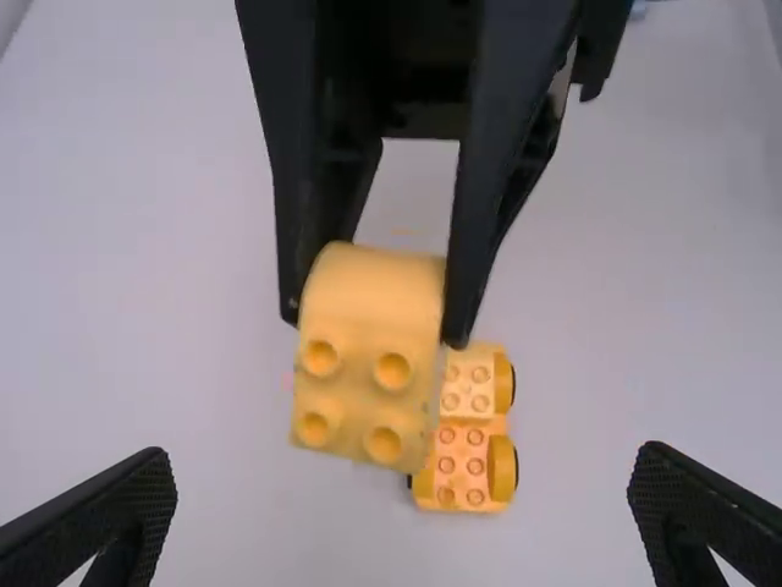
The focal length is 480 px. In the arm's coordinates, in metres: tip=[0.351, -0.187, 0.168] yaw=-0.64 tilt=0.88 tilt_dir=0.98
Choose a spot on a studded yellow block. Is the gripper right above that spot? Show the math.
Studded yellow block: pixel (368, 366)
Spot straight below the gripper: (405, 473)
Error right in the picture ≈ -0.007 m
Error up in the picture ≈ 0.021 m
Picture right, in the arm's axes = (cos(yaw), sin(yaw)) = (cos(-0.64), sin(-0.64)) = (0.802, -0.597)
Picture up, in the arm's axes = (-sin(yaw), cos(yaw)) = (0.597, 0.802)
Move = error right × picture right + error up × picture up = -0.007 × (0.802, -0.597) + 0.021 × (0.597, 0.802) = (0.007, 0.021) m
Target = tip + move = (0.351, -0.187) + (0.007, 0.021) = (0.358, -0.166) m
Distance to move = √(0.007² + 0.021²) = 0.022 m
Lined up (within 0.02 m)? 0.022 ≥ 0.02, so no
